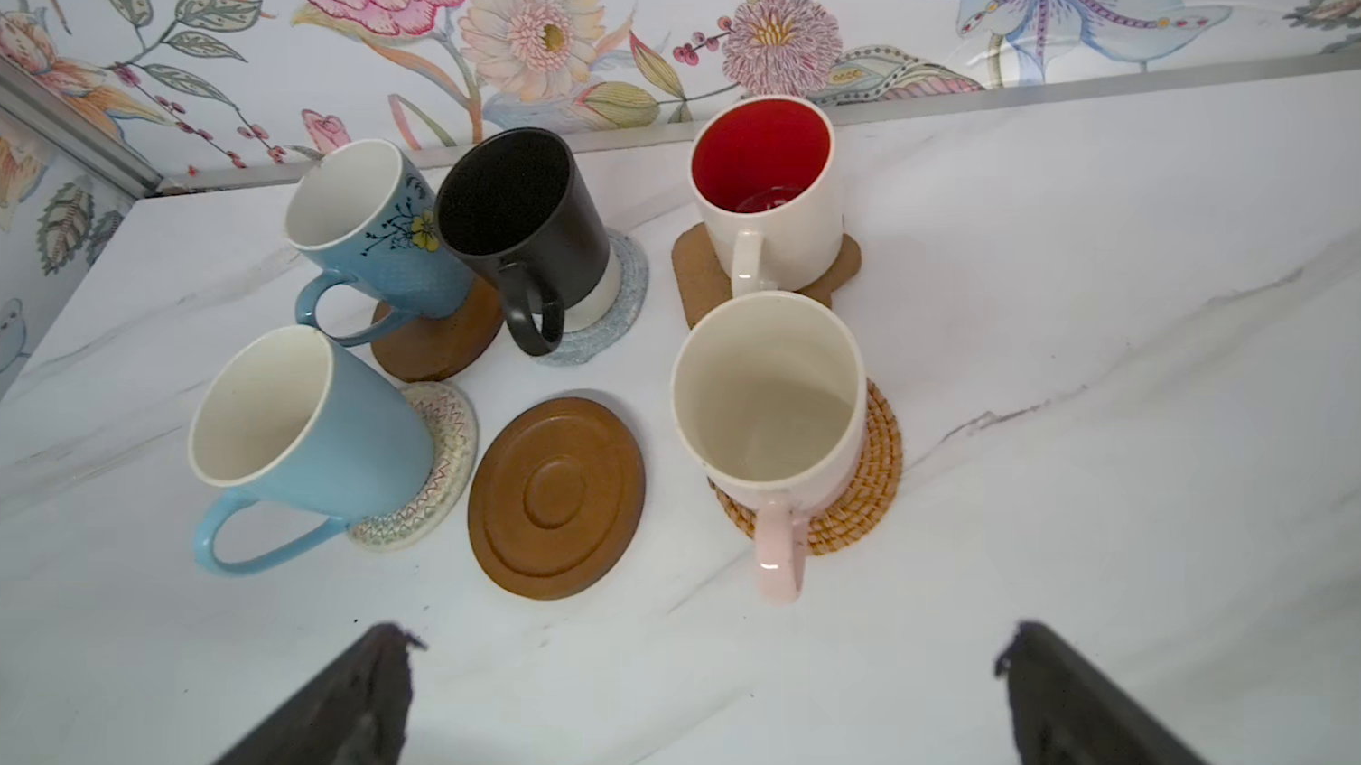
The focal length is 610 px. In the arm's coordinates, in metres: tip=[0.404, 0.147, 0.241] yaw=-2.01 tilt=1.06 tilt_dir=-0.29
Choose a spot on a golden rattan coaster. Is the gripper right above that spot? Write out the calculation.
Golden rattan coaster: pixel (852, 517)
Where the gripper would land: (825, 719)
Offset right in the image ≈ 0.022 m
Offset up in the image ≈ 0.083 m
Image right, in the arm's axes = (cos(yaw), sin(yaw)) = (cos(-2.01), sin(-2.01)) = (-0.425, -0.905)
Image up, in the arm's axes = (-sin(yaw), cos(yaw)) = (0.905, -0.425)
Move = offset right × image right + offset up × image up = 0.022 × (-0.425, -0.905) + 0.083 × (0.905, -0.425) = (0.066, -0.055) m
Goal = tip + move = (0.404, 0.147) + (0.066, -0.055) = (0.470, 0.092) m
Length of the move = √(0.066² + (-0.055)²) = 0.086 m
Lined up (within 0.02 m)? 0.086 ≥ 0.02, so no
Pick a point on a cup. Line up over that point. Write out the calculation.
Cup: pixel (304, 434)
Where the gripper would land: (825, 719)
Offset right in the image ≈ -0.233 m
Offset up in the image ≈ 0.105 m
Image right, in the arm's axes = (cos(yaw), sin(yaw)) = (cos(-2.01), sin(-2.01)) = (-0.425, -0.905)
Image up, in the arm's axes = (-sin(yaw), cos(yaw)) = (0.905, -0.425)
Move = offset right × image right + offset up × image up = -0.233 × (-0.425, -0.905) + 0.105 × (0.905, -0.425) = (0.194, 0.166) m
Goal = tip + move = (0.404, 0.147) + (0.194, 0.166) = (0.598, 0.313) m
Length of the move = √(0.194² + 0.166²) = 0.255 m
Lined up before the move (within 0.02 m)? 0.255 ≥ 0.02, so no
